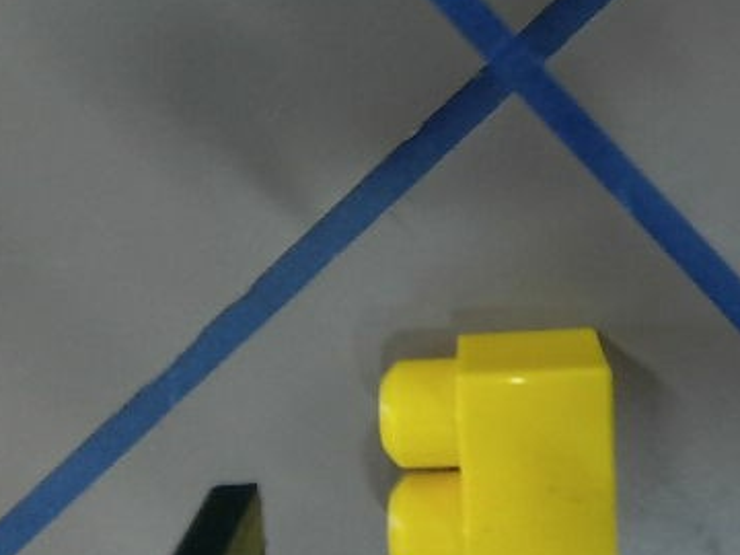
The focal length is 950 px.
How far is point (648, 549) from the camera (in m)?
0.27
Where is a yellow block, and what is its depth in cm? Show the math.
Position in the image: (508, 512)
Endpoints: (404, 477), (613, 466)
Size in the image = sqrt((613 - 404)^2 + (477 - 466)^2) = 209 px
Real size ≈ 5.6 cm
Depth = focal length * real size / size in the image = 950 * 5.6 / 209 = 25.5 cm
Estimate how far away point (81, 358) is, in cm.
25.9
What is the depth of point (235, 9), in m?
0.25
